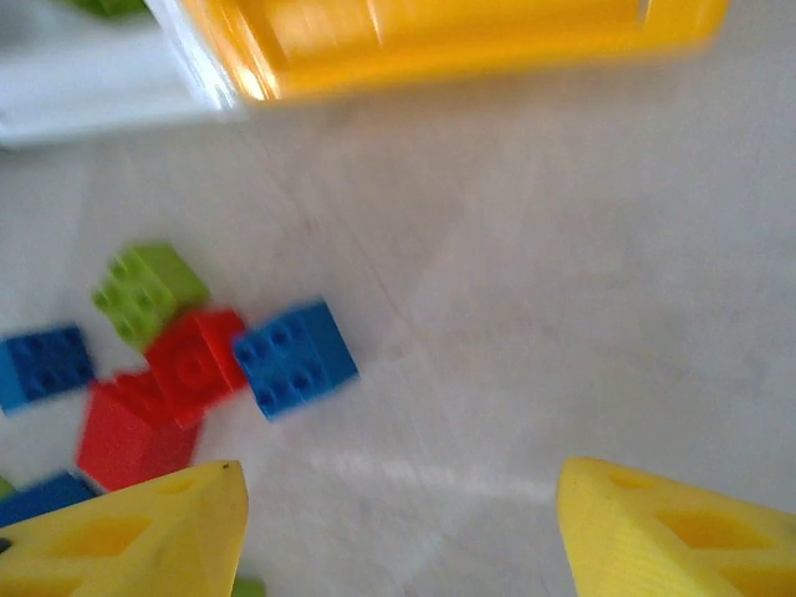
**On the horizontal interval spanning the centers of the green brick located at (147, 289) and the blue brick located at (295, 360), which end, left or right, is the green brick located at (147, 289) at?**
left

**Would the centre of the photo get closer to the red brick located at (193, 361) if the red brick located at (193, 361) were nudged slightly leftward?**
no

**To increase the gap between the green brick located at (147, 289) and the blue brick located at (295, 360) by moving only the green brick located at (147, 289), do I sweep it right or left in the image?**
left

